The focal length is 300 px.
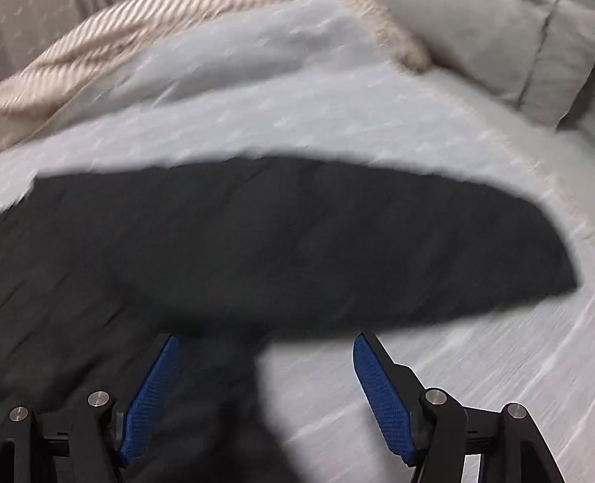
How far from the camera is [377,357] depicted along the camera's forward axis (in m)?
0.094

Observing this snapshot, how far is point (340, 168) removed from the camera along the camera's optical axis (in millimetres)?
329

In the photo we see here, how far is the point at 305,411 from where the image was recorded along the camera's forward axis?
171mm

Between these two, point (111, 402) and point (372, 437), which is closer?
point (111, 402)

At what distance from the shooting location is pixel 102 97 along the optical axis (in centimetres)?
48.4

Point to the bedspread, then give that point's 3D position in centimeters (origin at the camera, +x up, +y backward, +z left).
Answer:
[512, 379], at (-9.9, -17.1, -16.6)

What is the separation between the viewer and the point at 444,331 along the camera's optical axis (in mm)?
203

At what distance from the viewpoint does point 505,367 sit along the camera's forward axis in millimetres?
179

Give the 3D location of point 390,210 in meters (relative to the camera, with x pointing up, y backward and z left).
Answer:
(0.030, -0.285, -0.090)

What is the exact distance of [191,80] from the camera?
50.3 centimetres

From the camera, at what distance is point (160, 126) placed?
446 mm

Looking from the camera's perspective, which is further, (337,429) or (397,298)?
(397,298)

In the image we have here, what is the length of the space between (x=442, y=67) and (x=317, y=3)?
35.7 cm

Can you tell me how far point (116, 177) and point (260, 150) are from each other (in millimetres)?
182

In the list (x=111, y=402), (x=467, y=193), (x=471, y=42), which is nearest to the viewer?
(x=111, y=402)

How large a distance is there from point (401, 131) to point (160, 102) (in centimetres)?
44.1

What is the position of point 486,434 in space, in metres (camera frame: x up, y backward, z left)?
(-0.052, -0.060, -0.055)

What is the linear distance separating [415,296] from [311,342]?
3.54 inches

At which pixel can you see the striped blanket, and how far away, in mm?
(118, 45), 469 mm

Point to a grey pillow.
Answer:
[487,26]
